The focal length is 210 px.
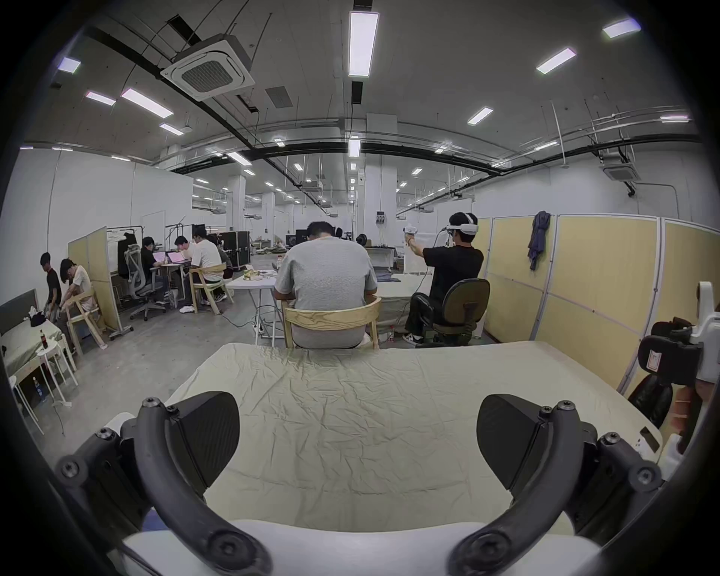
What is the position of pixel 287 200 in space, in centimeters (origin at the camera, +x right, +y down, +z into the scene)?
(-276.3, -336.2, 739.3)

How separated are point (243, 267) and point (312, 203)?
348.3 cm

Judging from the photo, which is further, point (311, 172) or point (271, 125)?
point (311, 172)

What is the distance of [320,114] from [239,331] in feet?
22.24

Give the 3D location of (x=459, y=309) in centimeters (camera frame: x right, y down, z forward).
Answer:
(72.8, 15.3, 145.6)

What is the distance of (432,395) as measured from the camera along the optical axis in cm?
71.4

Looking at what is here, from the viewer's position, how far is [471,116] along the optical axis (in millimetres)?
4694

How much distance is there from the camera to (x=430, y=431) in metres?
0.55

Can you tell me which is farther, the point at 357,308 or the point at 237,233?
the point at 237,233

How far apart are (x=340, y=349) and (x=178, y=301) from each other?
135.25 inches

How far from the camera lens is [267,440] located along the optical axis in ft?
1.59

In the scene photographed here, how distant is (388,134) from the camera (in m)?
5.41

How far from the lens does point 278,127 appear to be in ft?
16.25

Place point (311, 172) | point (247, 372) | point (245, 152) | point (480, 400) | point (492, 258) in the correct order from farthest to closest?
point (311, 172)
point (245, 152)
point (492, 258)
point (247, 372)
point (480, 400)

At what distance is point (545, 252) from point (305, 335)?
6.500ft

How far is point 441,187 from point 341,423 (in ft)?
29.94

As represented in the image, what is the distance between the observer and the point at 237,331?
213.6cm

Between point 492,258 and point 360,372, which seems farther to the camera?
point 492,258

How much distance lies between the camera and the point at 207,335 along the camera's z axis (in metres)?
1.98

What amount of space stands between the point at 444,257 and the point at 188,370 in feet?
7.48

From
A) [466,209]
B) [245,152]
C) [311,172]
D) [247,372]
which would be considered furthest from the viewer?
[311,172]

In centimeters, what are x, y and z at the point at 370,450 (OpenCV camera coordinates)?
(2.9, 45.3, 48.8)

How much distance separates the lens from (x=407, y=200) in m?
7.61
